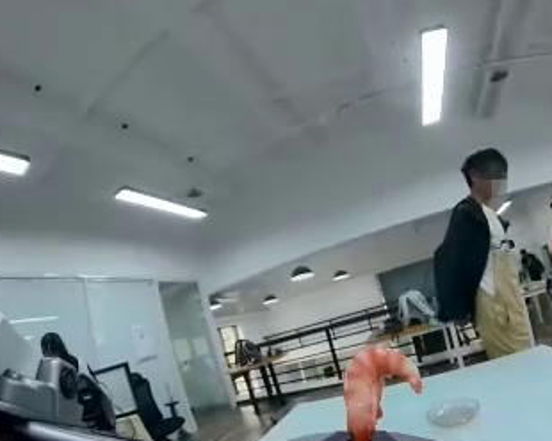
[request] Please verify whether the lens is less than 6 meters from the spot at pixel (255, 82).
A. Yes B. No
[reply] A.
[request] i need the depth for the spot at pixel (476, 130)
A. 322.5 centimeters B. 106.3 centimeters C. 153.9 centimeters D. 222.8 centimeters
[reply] A.
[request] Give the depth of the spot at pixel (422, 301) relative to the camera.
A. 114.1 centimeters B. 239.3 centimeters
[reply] B.
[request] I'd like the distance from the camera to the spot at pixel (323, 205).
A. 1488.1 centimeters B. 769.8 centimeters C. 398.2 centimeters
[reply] C.
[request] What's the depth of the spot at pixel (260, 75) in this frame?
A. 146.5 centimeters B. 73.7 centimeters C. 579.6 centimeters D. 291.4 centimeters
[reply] D.
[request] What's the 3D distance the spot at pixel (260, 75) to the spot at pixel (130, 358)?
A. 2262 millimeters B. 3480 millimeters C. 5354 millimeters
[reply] B.
